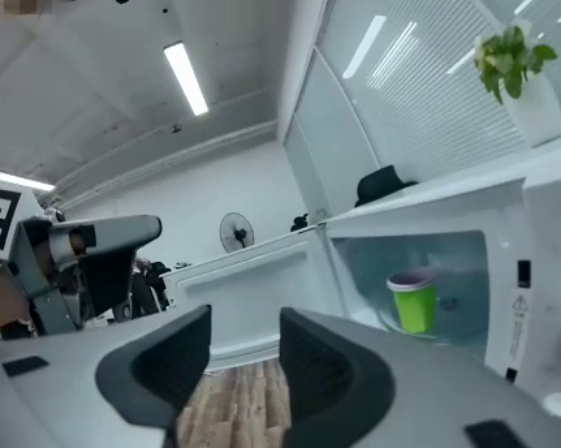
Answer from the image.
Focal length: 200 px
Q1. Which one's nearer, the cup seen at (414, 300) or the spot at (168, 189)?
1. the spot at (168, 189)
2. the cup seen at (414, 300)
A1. 2

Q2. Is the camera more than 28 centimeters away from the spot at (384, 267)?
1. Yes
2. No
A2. 1

